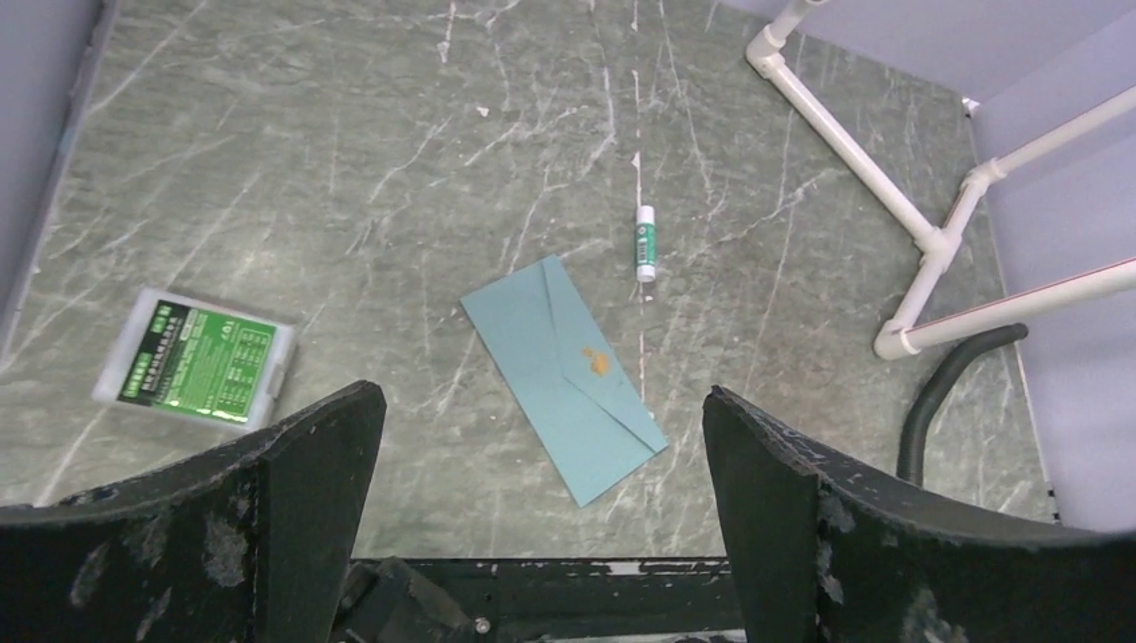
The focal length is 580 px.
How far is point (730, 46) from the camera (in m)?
0.77
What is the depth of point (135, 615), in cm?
6.4
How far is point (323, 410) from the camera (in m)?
0.12
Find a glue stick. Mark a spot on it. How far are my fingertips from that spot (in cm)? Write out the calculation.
Where the fingertips would meet: at (542, 393), depth ≈ 14.9 cm
Glue stick: at (645, 215), depth ≈ 62.2 cm
Forward = object depth − fingertip depth = 62.2 − 14.9 = 47.3 cm
Right of the fingertips ≈ 9.0 cm
Down from the fingertips ≈ -13.6 cm
Distance = √(forward² + right² + down²) = √(47.3² + 9.0² + (-13.6)²) = 50.0 cm
